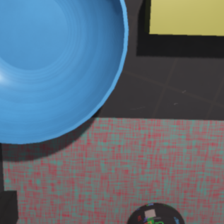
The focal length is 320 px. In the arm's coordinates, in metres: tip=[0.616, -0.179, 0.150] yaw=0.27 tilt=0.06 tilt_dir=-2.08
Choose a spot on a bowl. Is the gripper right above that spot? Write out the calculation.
Bowl: at (20, 41)
Spot straight below the gripper: (117, 81)
Gap right in the picture ≈ -0.096 m
Gap up in the picture ≈ 0.042 m
Picture right, in the arm's axes = (cos(yaw), sin(yaw)) = (cos(0.27), sin(0.27)) = (0.964, 0.267)
Picture up, in the arm's axes = (-sin(yaw), cos(yaw)) = (-0.267, 0.964)
Move = gap right × picture right + gap up × picture up = -0.096 × (0.964, 0.267) + 0.042 × (-0.267, 0.964) = (-0.104, 0.015) m
Target = tip + move = (0.616, -0.179) + (-0.104, 0.015) = (0.512, -0.164) m
Length of the move = √((-0.104)² + 0.015²) = 0.105 m
Lined up (within 0.02 m)? 0.105 ≥ 0.02, so no
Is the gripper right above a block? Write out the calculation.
Block: at (213, 11)
Spot straight below the gripper: (117, 81)
Gap right in the picture ≈ 0.080 m
Gap up in the picture ≈ 0.069 m
Picture right, in the arm's axes = (cos(yaw), sin(yaw)) = (cos(0.27), sin(0.27)) = (0.964, 0.267)
Picture up, in the arm's axes = (-sin(yaw), cos(yaw)) = (-0.267, 0.964)
Move = gap right × picture right + gap up × picture up = 0.080 × (0.964, 0.267) + 0.069 × (-0.267, 0.964) = (0.059, 0.088) m
Target = tip + move = (0.616, -0.179) + (0.059, 0.088) = (0.675, -0.091) m
Length of the move = √(0.059² + 0.088²) = 0.106 m
Lined up (within 0.02 m)? 0.106 ≥ 0.02, so no
